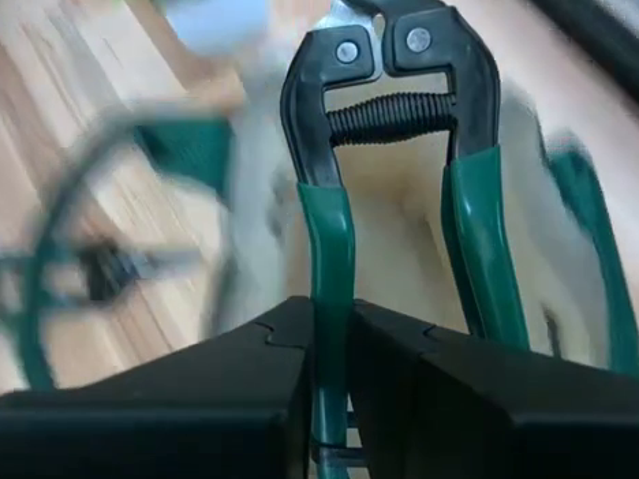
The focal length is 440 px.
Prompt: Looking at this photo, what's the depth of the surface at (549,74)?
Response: Roughly 29.8 centimeters

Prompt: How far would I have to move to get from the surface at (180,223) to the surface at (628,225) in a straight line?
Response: Roughly 27.4 centimeters

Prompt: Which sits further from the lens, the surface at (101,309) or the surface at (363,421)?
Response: The surface at (101,309)

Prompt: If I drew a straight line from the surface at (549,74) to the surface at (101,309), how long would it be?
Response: Roughly 33.0 centimeters

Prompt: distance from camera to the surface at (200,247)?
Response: Roughly 28.8 centimeters

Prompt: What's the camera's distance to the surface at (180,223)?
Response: Roughly 29.4 centimeters

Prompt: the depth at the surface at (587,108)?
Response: Roughly 29.0 centimeters

